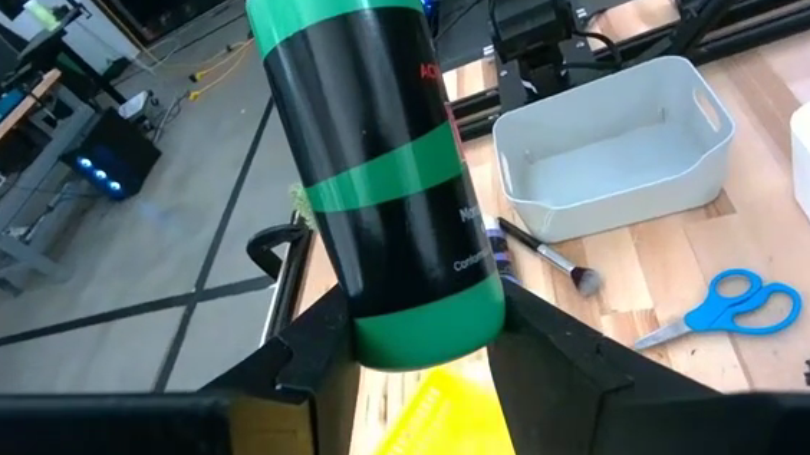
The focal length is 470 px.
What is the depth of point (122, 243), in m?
3.106
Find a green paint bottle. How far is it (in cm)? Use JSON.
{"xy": [335, 16], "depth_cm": 7.9}
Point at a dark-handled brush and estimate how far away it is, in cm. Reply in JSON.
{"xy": [585, 276], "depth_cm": 43.8}
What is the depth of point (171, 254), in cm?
268.1
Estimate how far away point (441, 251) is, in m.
0.085
